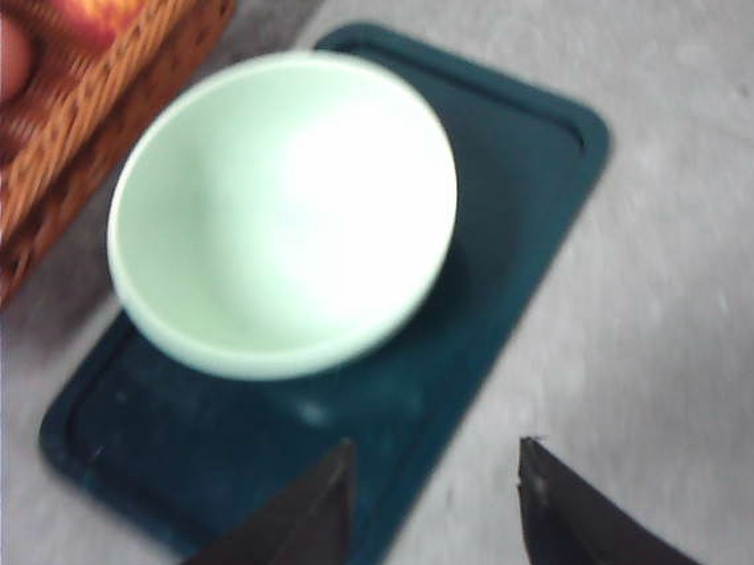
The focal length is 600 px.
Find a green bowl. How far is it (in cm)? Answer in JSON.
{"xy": [283, 212], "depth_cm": 27.8}
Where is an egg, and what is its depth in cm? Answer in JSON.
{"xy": [16, 46], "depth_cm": 31.3}
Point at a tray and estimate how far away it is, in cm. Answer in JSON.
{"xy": [183, 449], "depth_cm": 25.8}
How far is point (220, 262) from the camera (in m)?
0.264
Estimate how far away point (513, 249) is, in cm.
27.2
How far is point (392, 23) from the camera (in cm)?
32.4
